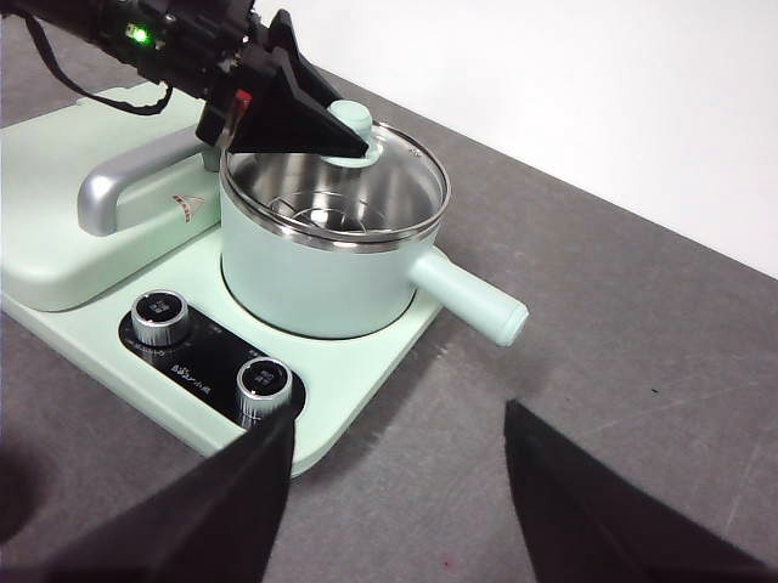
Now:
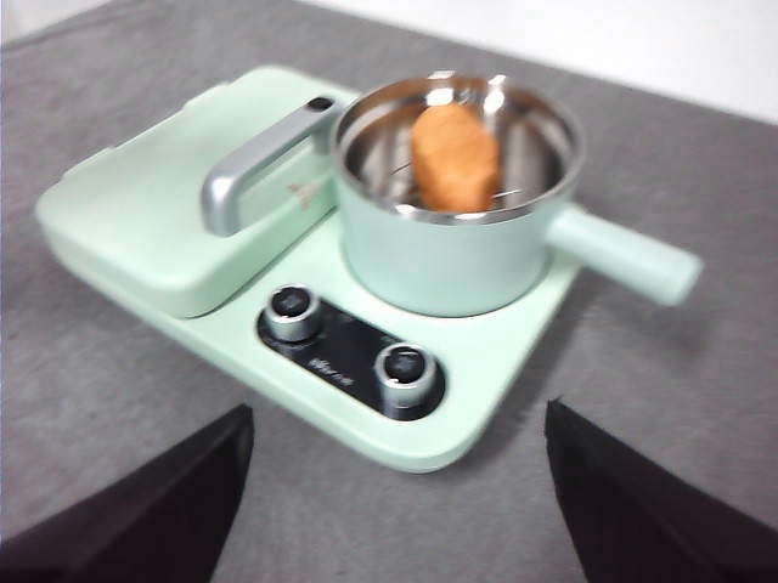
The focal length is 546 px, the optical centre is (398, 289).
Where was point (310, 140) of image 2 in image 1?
[202, 156]
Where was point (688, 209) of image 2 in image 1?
[540, 269]
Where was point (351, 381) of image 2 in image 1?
[211, 390]
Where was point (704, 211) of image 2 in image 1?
[553, 273]
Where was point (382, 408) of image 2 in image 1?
[238, 418]
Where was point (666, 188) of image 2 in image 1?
[525, 249]
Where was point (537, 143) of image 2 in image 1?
[411, 188]
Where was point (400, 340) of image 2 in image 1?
[264, 355]
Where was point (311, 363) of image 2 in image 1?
[173, 369]
